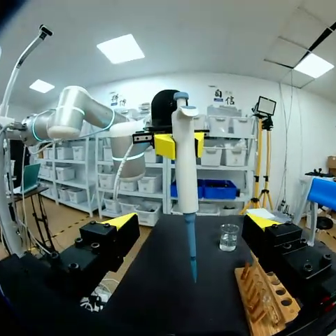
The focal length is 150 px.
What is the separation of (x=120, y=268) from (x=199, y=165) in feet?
4.951

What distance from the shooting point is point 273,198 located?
6.893ft

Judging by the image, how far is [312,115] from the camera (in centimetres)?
178.3

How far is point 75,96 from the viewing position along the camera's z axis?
0.398m

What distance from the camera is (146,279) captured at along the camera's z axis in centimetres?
31.0

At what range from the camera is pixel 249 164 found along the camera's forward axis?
205.8 cm

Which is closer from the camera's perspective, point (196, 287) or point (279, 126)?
point (196, 287)

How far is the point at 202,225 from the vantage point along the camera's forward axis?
0.643 meters

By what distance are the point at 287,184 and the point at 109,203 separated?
3.144 metres

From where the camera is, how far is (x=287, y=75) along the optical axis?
1593 millimetres

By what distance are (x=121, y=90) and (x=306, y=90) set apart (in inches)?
155.49

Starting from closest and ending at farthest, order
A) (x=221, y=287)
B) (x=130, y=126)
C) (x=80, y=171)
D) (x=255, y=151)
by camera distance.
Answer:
(x=221, y=287)
(x=130, y=126)
(x=255, y=151)
(x=80, y=171)

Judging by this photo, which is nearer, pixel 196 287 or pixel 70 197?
pixel 196 287

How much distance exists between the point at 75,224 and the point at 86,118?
2.140 m

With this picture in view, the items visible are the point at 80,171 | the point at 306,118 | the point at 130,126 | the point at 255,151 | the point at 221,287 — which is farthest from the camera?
the point at 80,171

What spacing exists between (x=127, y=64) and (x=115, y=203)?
7.754 feet

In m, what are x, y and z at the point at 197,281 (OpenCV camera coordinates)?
(0.063, 0.297, 0.298)

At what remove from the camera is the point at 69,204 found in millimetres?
2441

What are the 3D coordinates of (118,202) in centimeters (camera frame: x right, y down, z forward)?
(-81.3, 55.6, 226.8)

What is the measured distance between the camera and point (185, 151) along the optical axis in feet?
0.520

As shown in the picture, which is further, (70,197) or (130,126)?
(70,197)

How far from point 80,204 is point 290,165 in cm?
400.8

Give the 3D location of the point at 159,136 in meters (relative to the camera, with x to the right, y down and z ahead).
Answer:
(-0.011, -0.040, 0.185)
